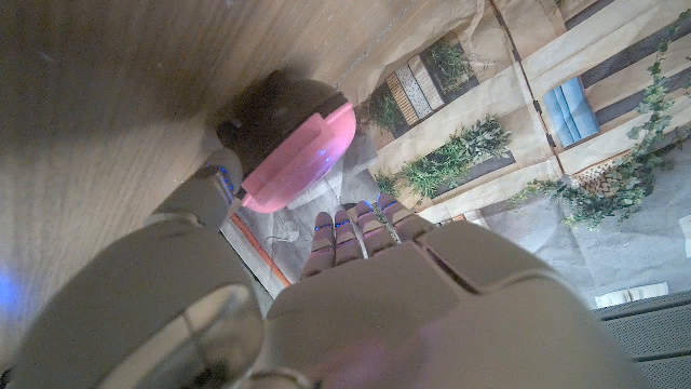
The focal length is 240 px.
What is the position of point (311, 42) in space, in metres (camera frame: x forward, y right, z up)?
(0.176, -0.021, 0.105)

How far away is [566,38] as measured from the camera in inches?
17.69

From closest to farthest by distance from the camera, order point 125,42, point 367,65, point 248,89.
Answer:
1. point 125,42
2. point 248,89
3. point 367,65

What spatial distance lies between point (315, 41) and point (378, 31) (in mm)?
158

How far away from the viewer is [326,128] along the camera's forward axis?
0.507 ft

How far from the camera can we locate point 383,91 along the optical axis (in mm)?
593

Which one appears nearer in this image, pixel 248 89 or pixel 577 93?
pixel 248 89

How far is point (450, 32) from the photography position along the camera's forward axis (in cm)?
51.1

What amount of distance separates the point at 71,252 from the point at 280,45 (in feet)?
0.62

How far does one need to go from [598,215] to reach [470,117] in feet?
1.15

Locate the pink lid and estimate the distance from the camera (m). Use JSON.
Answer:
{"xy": [300, 151], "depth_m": 0.145}

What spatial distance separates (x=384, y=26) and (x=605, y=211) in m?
0.62

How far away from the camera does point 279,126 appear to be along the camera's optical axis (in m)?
0.15

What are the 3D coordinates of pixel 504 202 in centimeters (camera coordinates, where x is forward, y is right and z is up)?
(60.6, 41.3, -0.6)

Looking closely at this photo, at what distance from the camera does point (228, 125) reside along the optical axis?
17.3cm

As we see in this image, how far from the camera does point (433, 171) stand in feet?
2.08

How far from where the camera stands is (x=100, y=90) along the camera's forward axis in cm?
8.0

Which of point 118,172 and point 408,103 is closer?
point 118,172
